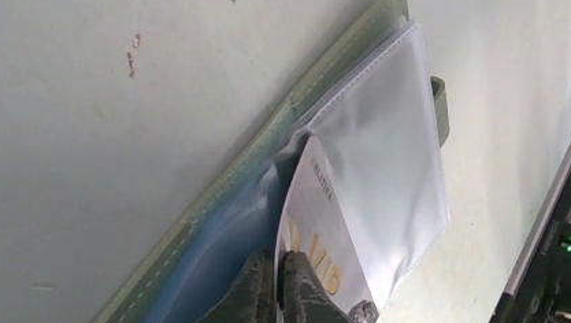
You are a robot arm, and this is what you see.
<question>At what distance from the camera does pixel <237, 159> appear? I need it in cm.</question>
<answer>about 14.1 centimetres</answer>
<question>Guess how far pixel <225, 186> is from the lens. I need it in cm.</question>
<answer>about 13.9 centimetres</answer>
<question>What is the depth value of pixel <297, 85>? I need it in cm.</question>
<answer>about 15.5 centimetres</answer>
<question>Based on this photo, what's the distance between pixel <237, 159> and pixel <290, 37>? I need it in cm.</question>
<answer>about 3.5 centimetres</answer>
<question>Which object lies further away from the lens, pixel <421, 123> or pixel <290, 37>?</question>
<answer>pixel <421, 123></answer>
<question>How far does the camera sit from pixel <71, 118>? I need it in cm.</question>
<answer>about 10.4 centimetres</answer>
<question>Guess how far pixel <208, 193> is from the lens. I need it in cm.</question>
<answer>about 13.6 centimetres</answer>
